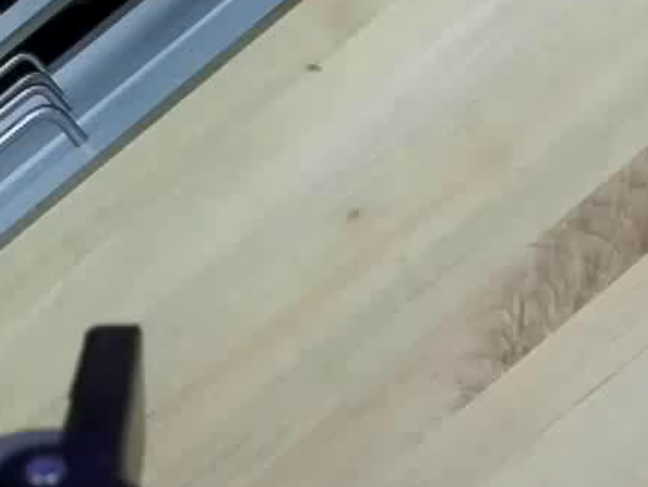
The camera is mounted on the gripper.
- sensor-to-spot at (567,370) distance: 0.522 m.
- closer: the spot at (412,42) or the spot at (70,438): The spot at (70,438).
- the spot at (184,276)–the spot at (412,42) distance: 0.139 m.
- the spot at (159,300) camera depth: 0.460 m.
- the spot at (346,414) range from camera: 0.495 m.
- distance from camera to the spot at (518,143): 0.490 m.
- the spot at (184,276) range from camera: 0.461 m.
